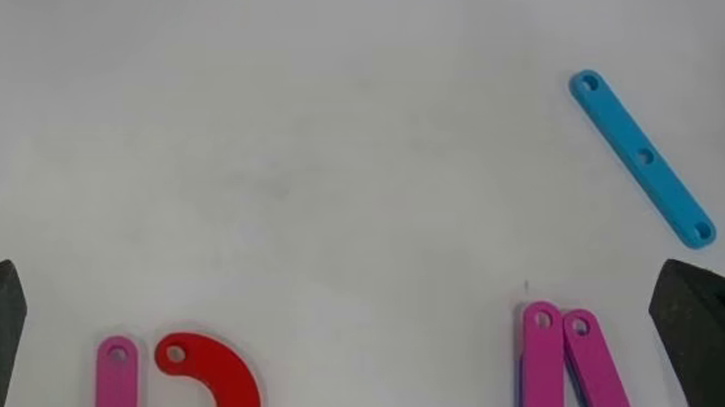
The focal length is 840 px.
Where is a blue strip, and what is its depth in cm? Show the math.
Pixel: (678, 208)
Edges: (578, 73), (706, 244)
Span in the image = √((706 - 578)² + (244 - 73)²) = 214 px
True span ≈ 11.8 cm
Depth = focal length · true span / span in the image = 840 · 11.8 / 214 = 46.3 cm
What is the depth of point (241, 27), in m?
0.442
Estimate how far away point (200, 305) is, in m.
0.389
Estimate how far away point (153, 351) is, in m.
0.378
